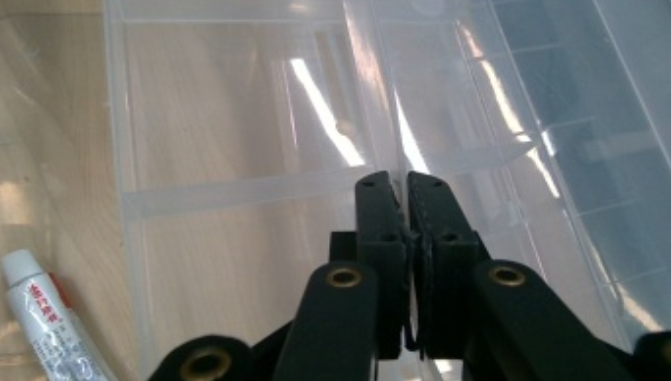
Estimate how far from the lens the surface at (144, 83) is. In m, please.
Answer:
Roughly 0.290 metres.
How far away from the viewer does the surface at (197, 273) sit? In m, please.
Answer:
Roughly 0.264 metres.
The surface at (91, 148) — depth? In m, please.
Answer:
Roughly 0.274 metres.
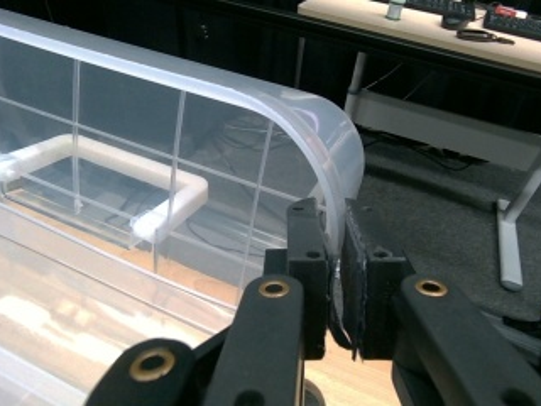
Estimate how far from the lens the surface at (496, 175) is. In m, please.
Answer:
Roughly 1.722 metres.
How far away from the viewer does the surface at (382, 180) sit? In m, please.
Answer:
Roughly 1.640 metres.
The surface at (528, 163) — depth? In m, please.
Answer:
Roughly 1.309 metres.
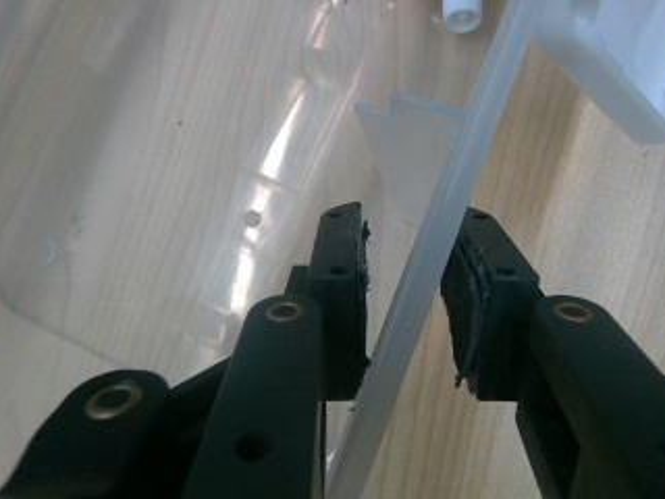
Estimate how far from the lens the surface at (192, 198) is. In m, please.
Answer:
Roughly 0.186 metres.
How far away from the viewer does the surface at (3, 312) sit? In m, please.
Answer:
Roughly 0.198 metres.
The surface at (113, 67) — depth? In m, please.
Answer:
Roughly 0.204 metres.
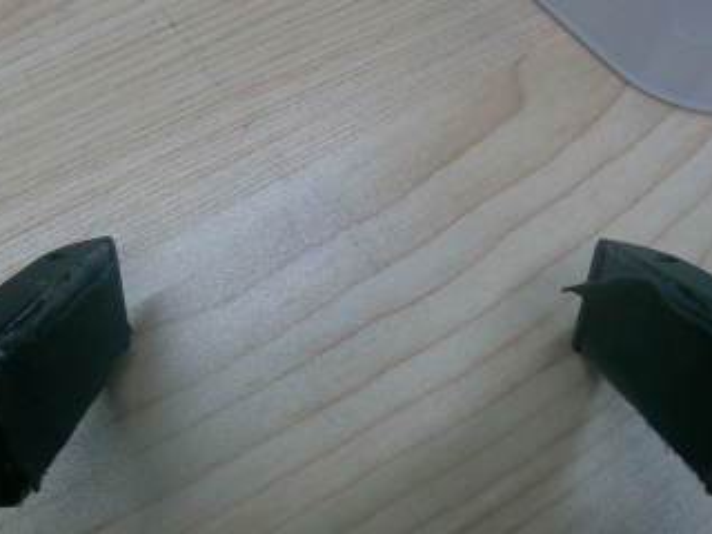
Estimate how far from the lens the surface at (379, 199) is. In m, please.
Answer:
Roughly 0.111 metres.
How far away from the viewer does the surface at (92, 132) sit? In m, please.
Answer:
Roughly 0.112 metres.
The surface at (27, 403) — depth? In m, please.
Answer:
Roughly 0.058 metres.
